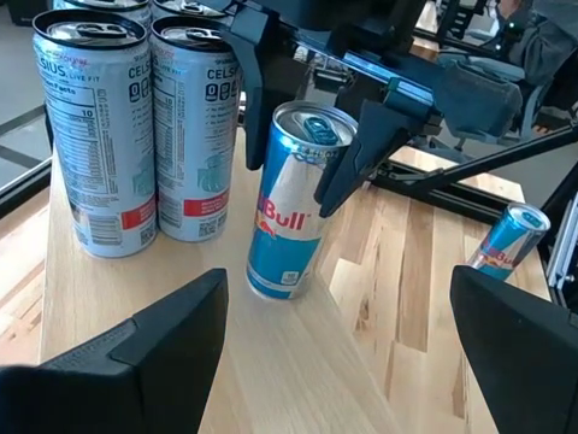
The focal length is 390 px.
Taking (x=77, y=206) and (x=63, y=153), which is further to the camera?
(x=77, y=206)

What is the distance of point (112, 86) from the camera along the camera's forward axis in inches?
8.06

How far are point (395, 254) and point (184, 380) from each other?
526 mm

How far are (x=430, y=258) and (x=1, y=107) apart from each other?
2.454 metres

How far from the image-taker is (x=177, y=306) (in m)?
0.081

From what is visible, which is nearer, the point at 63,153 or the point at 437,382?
the point at 63,153

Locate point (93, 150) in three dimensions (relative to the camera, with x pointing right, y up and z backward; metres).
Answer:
(-0.114, 0.039, -0.230)

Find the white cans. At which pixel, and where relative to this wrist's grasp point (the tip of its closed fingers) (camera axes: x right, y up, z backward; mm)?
(143, 127), offset (-98, 72, -121)

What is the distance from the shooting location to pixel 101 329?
0.817 feet

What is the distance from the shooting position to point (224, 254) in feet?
1.039

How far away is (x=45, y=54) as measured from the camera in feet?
0.635

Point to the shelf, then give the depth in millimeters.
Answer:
(95, 289), 270 millimeters

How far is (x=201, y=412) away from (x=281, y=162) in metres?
0.155

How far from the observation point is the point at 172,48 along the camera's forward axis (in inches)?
8.57

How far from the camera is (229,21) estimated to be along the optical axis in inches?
9.31

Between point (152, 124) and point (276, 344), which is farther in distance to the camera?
point (276, 344)

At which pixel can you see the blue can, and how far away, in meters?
[290,198], 0.232 meters

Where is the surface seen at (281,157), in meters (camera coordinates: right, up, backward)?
(-0.004, 0.034, -0.221)

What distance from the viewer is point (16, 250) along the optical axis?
18.04 inches

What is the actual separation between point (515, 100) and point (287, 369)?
19.8cm
